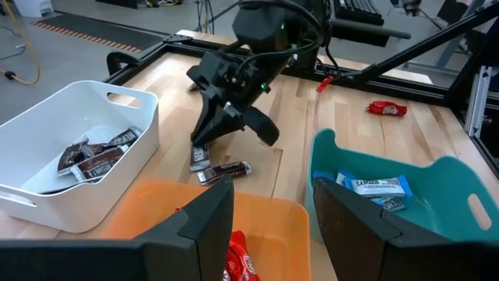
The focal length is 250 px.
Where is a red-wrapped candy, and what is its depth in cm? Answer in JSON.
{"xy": [383, 108], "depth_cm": 53.3}
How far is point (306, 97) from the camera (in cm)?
56.3
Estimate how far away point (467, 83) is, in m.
0.551
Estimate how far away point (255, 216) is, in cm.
28.3
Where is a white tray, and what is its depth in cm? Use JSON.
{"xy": [76, 113], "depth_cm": 37.9}
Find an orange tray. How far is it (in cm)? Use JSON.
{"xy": [270, 219], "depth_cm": 28.3}
